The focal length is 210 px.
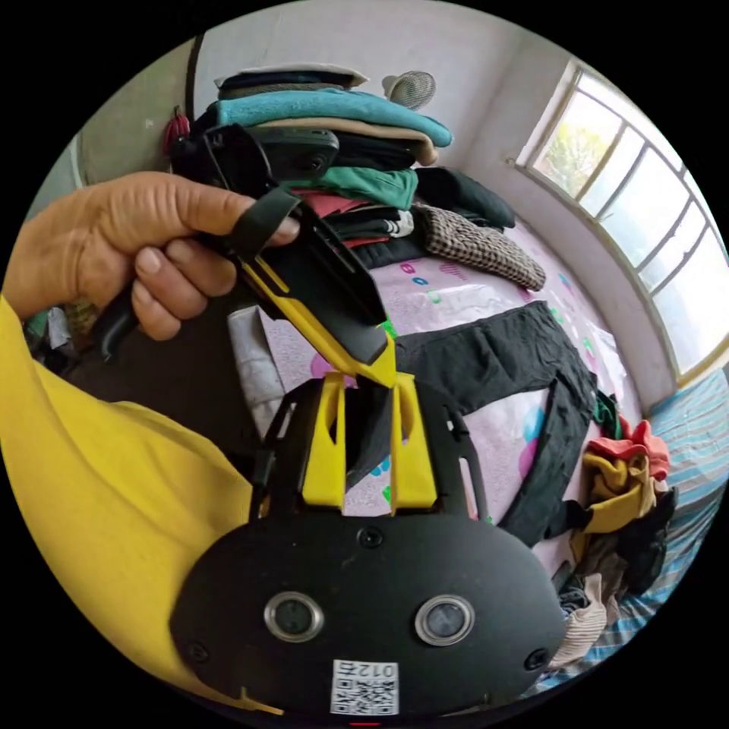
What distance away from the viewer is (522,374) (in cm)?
52.9

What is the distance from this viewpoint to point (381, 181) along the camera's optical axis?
361 millimetres

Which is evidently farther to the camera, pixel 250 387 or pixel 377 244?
pixel 377 244

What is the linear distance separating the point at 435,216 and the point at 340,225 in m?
0.40

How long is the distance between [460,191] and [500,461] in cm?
112.3

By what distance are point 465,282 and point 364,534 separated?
765 millimetres

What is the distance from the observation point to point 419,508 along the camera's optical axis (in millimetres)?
58

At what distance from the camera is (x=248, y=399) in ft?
1.22

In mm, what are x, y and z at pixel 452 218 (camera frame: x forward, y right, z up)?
(650, 340, 586)

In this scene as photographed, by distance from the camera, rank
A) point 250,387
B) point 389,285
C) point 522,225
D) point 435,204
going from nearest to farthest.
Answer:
point 250,387
point 389,285
point 435,204
point 522,225

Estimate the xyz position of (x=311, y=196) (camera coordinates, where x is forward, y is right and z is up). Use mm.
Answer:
(347, -112, 366)

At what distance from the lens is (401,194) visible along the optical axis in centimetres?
41.2

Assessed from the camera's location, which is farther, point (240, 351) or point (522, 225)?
point (522, 225)

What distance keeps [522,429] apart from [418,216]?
77.9 cm

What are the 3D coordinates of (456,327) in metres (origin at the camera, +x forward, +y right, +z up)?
(0.541, 0.250, 0.117)

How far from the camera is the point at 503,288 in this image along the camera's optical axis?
0.70 meters

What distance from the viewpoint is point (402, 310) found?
0.52m

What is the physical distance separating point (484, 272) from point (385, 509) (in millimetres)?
846

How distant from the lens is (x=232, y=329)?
1.358 feet

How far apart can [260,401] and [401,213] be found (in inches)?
25.97

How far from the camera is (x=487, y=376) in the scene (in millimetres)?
501

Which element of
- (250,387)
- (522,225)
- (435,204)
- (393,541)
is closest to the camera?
(393,541)

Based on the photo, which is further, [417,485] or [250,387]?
[250,387]
